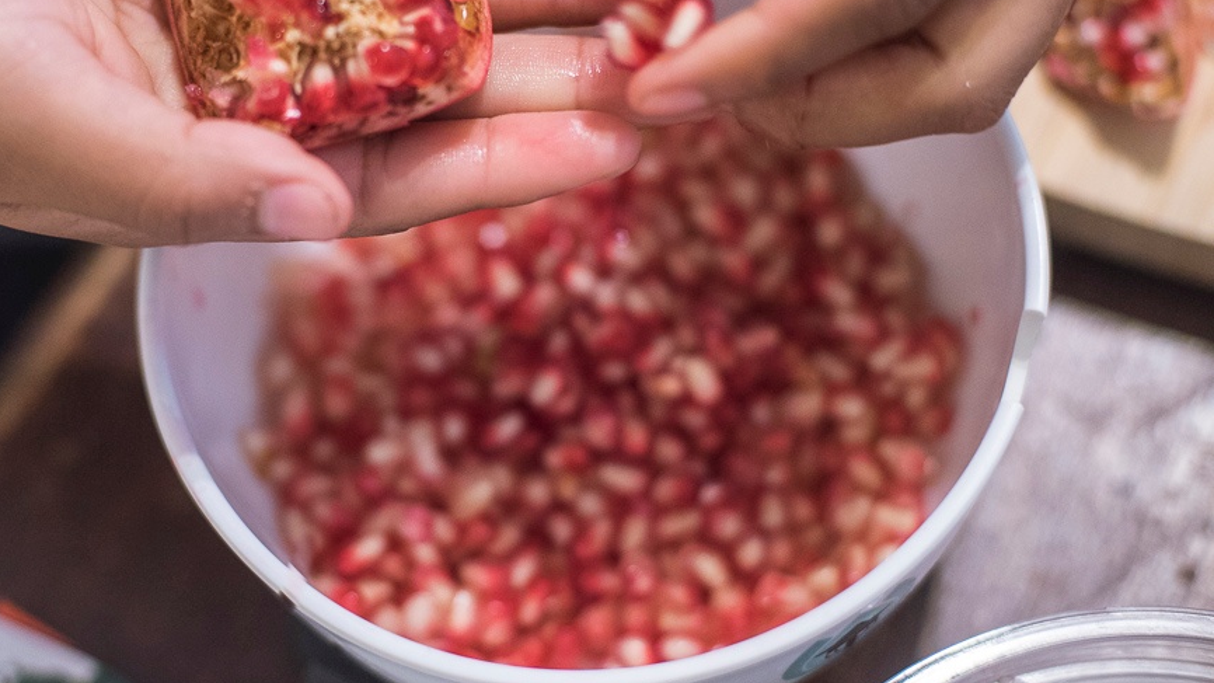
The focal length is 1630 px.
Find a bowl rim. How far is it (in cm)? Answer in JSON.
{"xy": [635, 675], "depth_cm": 35.3}
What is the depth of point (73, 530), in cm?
48.4
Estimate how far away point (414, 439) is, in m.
0.469
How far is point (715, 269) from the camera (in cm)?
48.8
